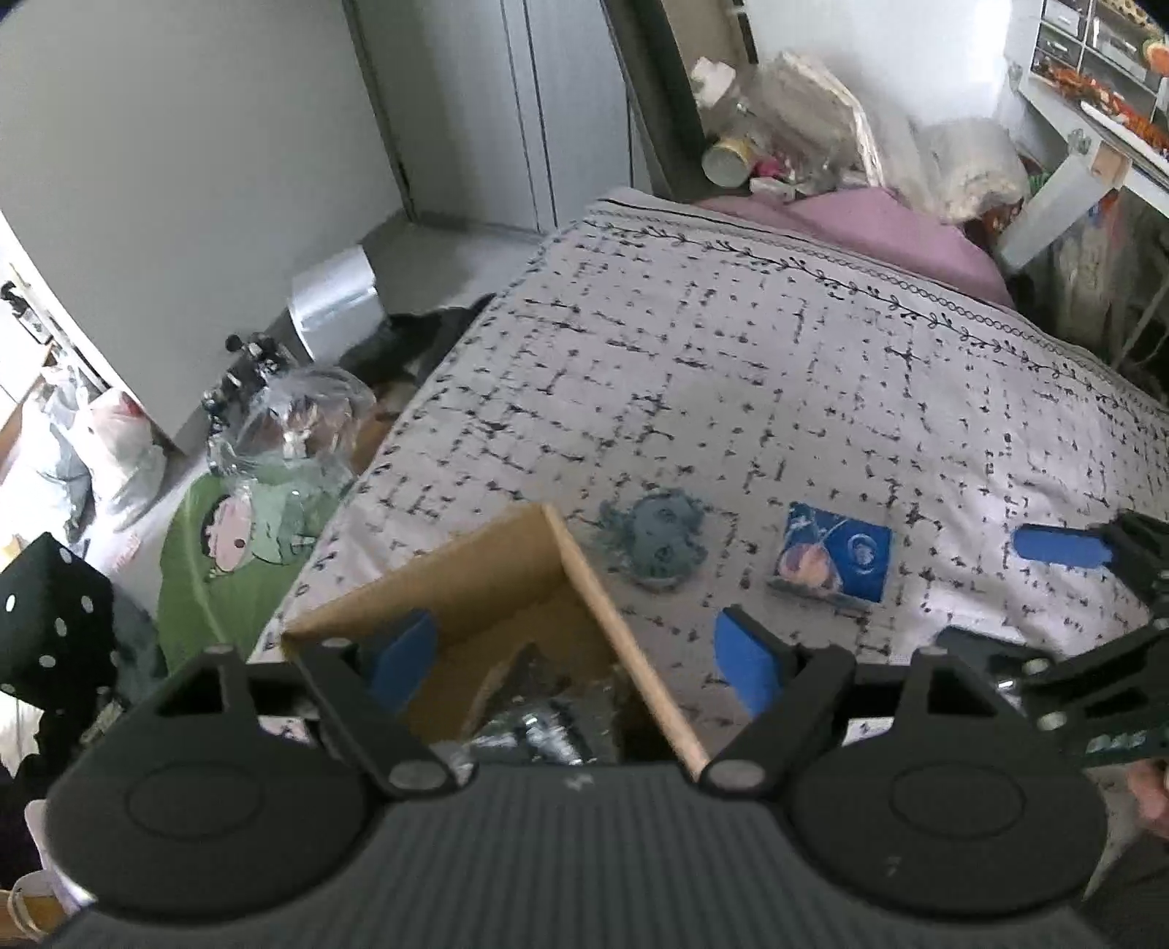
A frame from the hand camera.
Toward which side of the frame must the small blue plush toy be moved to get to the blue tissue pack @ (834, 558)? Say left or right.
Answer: Right.
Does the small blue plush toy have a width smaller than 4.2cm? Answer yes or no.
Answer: No.
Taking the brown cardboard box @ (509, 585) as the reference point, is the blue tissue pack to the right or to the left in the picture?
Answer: Right.
